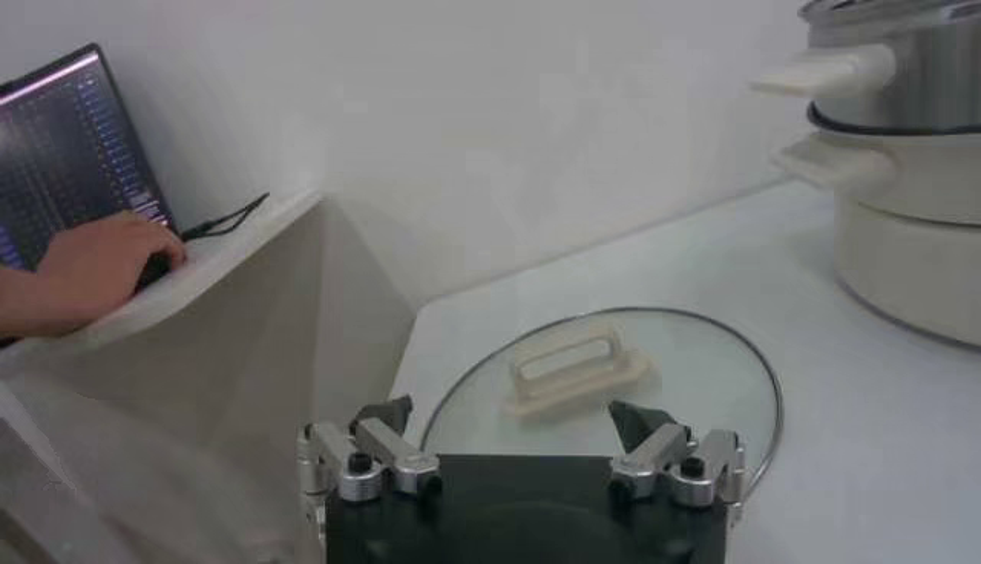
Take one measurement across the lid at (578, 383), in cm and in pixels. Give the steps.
True span ≈ 27.4 cm
Edge pixels: (468, 372), (781, 405)
Apparent span = √((781 - 468)² + (405 - 372)²) = 315 px
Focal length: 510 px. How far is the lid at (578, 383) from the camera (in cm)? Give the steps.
Distance = focal length × true span / apparent span = 510 × 27.4 / 315 = 44.4 cm
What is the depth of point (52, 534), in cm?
77.6
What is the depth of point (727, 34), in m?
0.566
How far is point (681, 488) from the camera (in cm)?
14.4
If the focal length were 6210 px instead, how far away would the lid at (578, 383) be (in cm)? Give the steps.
Distance = focal length × true span / apparent span = 6210 × 27.4 / 315 = 540.2 cm
